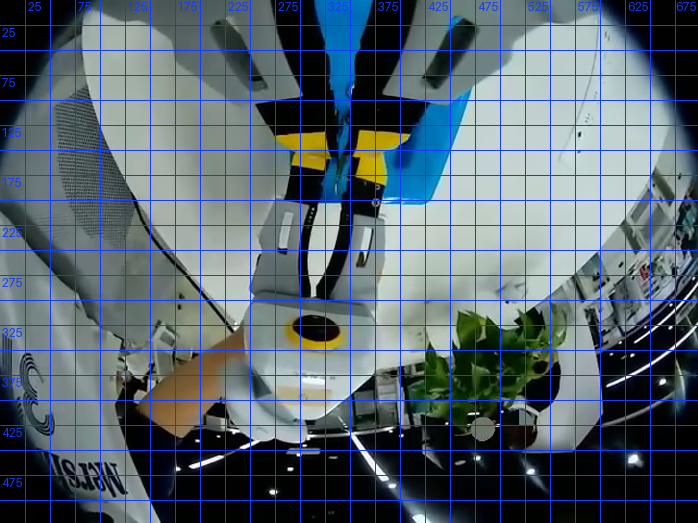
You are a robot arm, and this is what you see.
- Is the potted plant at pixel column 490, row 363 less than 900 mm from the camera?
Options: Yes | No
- Yes
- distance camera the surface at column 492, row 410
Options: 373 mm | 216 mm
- 373 mm
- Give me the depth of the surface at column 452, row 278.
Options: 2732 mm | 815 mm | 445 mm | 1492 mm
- 445 mm
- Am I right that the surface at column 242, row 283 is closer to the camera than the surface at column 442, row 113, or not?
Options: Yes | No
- No
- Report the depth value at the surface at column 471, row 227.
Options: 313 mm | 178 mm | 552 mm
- 313 mm
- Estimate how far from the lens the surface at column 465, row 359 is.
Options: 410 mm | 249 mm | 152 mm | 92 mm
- 410 mm
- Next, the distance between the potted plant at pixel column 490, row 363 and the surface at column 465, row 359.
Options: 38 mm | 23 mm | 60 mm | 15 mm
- 60 mm
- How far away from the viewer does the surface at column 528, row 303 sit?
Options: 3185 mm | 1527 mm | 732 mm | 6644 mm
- 732 mm
